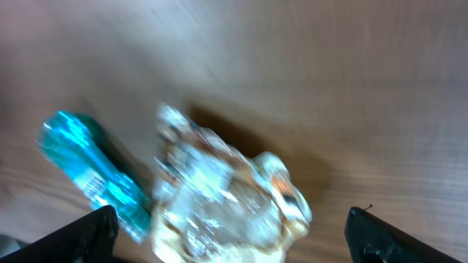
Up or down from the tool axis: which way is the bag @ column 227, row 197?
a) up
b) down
b
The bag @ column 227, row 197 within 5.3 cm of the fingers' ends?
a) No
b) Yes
a
